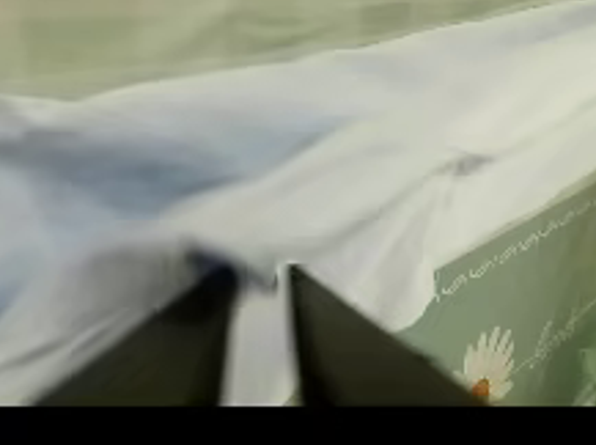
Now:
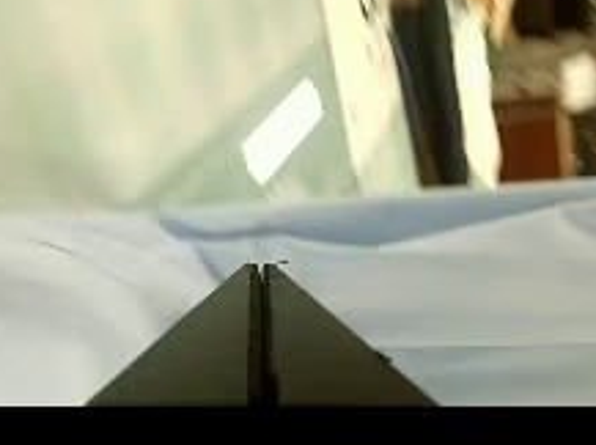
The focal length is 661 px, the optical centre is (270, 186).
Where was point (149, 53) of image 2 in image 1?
out of view
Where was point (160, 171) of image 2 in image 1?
[589, 184]
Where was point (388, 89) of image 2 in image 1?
out of view
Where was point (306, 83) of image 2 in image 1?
out of view
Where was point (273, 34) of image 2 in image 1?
out of view
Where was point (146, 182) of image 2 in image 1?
[582, 188]
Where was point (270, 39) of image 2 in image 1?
out of view
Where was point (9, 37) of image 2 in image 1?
[572, 69]
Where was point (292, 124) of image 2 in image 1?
out of view
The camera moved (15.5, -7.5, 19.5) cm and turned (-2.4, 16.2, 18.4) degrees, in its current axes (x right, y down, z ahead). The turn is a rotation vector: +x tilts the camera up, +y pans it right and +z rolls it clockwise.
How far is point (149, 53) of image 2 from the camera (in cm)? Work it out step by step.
In image 1: out of view, so can't triangulate
Estimated depth ≈ 39.3 cm
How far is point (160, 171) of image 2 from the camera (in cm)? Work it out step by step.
In image 1: (589, 184)
Lens distortion: small
Corrected for the turn = (589, 184) rotated by (2.4, -16.2, -18.4) degrees = (366, 94)
Parallax in x = 366 − 160 = 206 px
Pixels from centre = 366 − 270 = 96 px
Depth = (focal length × move right − pixels from centre × move ahead) ÷ parallax = (661 × 15.5 − 96 × 19.5) ÷ 206 = (10245.5 − 1872) ÷ 206 = 8373.5 ÷ 206 = 40.6 cm
